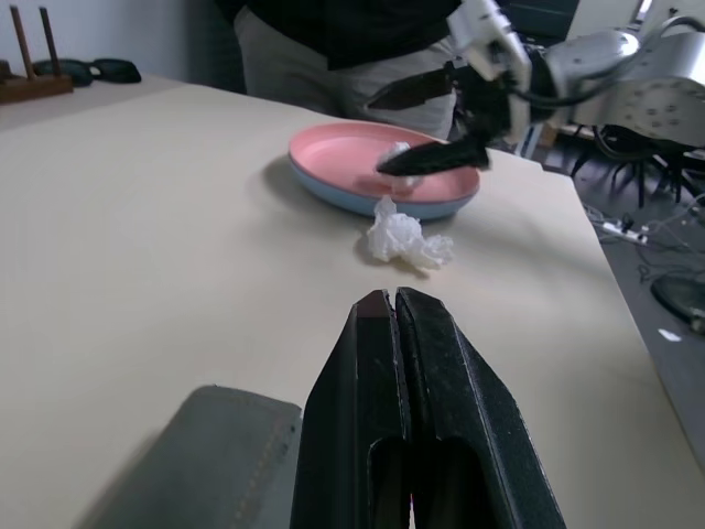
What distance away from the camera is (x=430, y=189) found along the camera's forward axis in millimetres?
445

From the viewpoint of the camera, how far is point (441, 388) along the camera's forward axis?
0.063m

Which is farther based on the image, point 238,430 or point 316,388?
point 238,430

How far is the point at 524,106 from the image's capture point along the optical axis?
0.332 m

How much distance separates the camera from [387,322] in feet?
0.253

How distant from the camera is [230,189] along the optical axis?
406mm

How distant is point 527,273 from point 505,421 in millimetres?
312

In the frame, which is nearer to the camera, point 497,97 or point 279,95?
point 497,97

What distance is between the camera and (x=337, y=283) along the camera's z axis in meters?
0.302

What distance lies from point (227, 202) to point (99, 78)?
1.691 ft

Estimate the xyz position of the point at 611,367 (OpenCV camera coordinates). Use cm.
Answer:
(16.3, 6.5, 27.6)

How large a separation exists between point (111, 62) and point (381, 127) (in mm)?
509

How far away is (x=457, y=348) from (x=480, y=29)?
302mm

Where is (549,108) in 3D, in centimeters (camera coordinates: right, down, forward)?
(14.8, -12.1, 33.3)

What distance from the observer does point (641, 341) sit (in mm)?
305

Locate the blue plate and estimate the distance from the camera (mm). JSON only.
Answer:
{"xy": [332, 197], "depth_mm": 386}

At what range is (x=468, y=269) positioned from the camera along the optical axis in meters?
0.341

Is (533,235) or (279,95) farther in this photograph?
(279,95)
